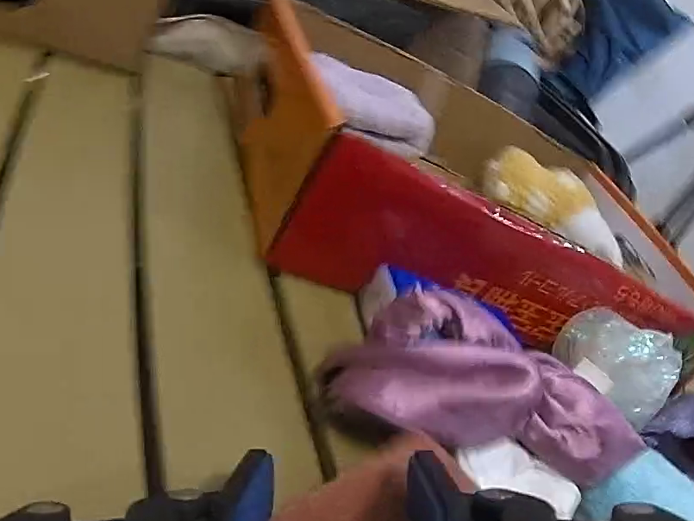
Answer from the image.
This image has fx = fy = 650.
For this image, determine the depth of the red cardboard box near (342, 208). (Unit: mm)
Maybe 258 mm.

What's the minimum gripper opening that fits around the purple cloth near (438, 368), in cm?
Probably around 4.2 cm.

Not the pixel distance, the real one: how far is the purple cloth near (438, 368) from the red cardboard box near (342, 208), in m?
Around 0.085 m.

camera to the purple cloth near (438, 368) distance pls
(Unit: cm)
20.6 cm or so.

